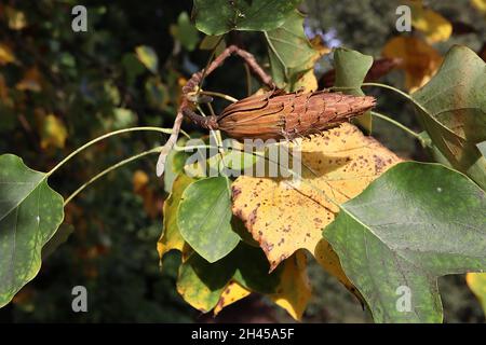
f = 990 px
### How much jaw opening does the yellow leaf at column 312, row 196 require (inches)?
3

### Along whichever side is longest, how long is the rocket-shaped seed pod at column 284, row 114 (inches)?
3

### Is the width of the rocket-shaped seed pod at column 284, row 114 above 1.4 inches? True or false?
false

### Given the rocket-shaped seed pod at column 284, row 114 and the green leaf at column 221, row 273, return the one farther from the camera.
green leaf

